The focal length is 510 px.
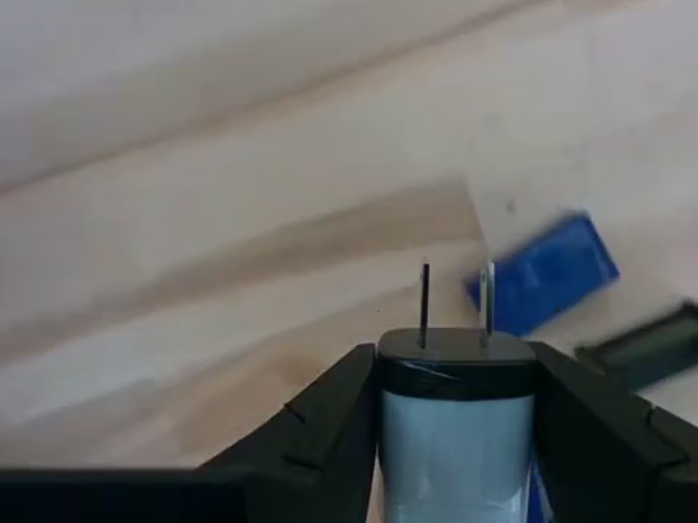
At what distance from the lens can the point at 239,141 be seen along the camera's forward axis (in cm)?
22.0

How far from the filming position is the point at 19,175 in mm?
228

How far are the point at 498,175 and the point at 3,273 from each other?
0.217 metres

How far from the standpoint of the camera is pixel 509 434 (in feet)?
0.273

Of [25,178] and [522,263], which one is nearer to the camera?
[522,263]

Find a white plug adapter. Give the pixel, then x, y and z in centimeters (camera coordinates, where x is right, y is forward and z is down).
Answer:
(452, 433), at (1.7, 8.3, 2.9)

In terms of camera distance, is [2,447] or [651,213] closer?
[651,213]

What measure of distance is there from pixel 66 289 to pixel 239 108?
109 mm

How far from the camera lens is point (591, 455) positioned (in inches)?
2.74

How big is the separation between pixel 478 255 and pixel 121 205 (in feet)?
0.508

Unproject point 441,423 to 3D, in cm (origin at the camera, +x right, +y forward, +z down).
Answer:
(1.6, 8.3, 2.7)

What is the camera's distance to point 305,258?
225mm

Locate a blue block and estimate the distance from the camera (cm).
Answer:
[545, 272], 20.2 cm

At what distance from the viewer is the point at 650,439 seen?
0.060 metres

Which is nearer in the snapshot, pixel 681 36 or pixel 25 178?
pixel 681 36

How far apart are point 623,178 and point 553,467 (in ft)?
0.557

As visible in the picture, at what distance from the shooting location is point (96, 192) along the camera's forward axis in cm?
22.7

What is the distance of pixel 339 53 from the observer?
213 millimetres

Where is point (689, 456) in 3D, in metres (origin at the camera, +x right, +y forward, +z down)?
(0.041, 0.055, 0.023)
